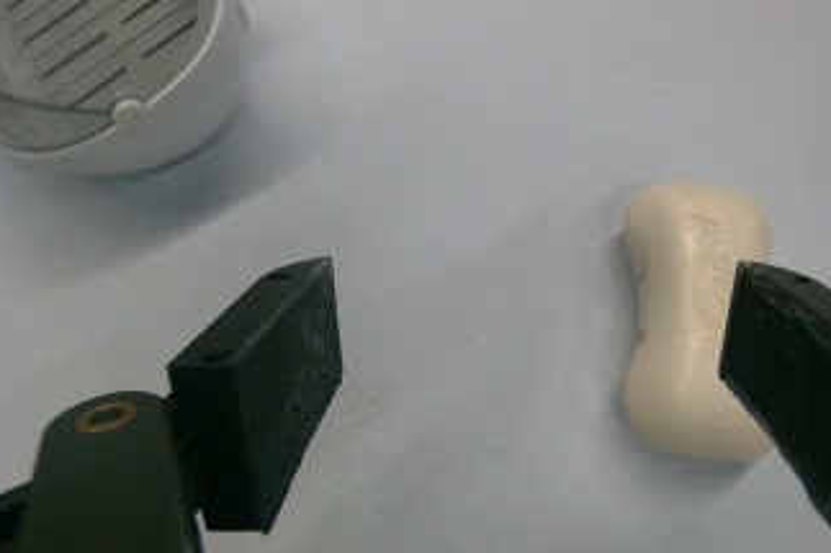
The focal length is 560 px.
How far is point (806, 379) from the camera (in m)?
0.083
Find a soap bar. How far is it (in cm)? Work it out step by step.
Location: (695, 225)
Edge pixels: (697, 186), (697, 456)
Span in the image = 456 - 186 = 270 px
Actual span ≈ 8.6 cm
Distance = focal length × actual span / span in the image = 560 × 8.6 / 270 = 17.8 cm
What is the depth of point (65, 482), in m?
0.060
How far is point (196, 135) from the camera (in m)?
0.182
